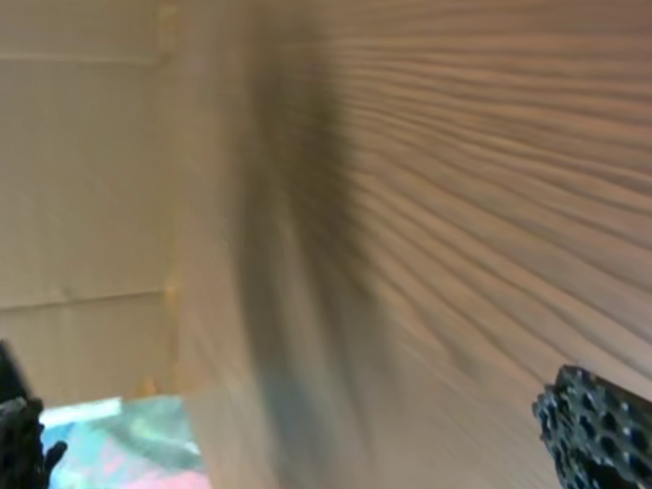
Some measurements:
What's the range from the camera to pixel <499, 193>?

Roughly 0.196 m

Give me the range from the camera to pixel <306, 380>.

Roughly 0.374 m

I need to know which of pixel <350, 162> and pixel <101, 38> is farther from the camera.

Pixel <101, 38>

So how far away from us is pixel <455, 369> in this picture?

Roughly 0.227 m

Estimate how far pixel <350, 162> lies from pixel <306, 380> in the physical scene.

Roughly 0.170 m

